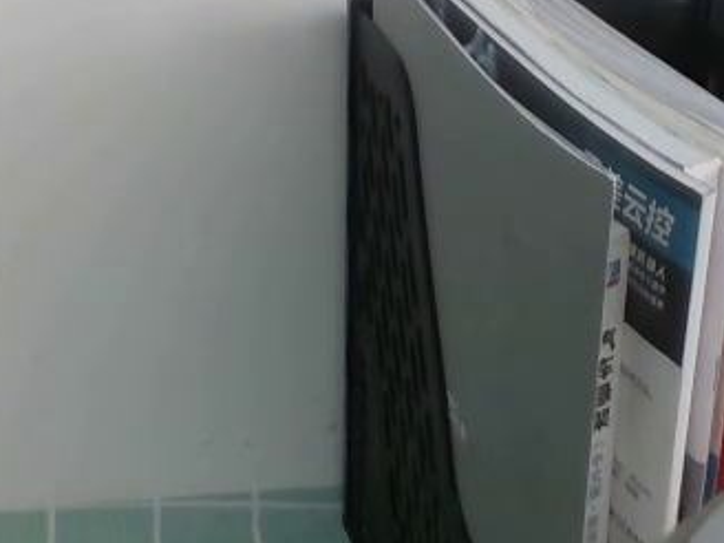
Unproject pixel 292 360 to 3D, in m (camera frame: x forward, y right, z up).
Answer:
(0.658, -0.034, -0.044)

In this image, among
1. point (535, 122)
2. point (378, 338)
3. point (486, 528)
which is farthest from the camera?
point (378, 338)

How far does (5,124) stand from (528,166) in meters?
0.27

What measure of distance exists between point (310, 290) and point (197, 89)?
0.11 m

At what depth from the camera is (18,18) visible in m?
0.56

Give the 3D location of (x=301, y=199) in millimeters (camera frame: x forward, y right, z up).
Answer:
(620, -27, 33)

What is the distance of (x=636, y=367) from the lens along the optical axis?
15.09 inches

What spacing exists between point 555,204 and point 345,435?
0.984ft

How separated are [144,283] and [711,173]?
1.089 ft

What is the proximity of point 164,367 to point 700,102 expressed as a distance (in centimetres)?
32.3

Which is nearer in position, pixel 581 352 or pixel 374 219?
pixel 581 352

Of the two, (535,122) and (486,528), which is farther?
(486,528)

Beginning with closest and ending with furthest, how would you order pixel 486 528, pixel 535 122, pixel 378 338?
pixel 535 122 → pixel 486 528 → pixel 378 338

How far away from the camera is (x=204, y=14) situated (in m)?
0.57

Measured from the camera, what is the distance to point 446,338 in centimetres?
49.9

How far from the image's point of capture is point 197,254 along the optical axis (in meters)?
0.62

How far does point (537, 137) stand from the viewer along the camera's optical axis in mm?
385

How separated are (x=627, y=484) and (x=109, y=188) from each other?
0.29m

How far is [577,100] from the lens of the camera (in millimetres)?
397

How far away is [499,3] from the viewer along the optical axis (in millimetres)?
487

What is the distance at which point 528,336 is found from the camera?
422 mm

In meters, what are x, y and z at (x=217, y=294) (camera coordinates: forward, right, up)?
(0.633, -0.067, -0.011)

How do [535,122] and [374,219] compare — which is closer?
[535,122]
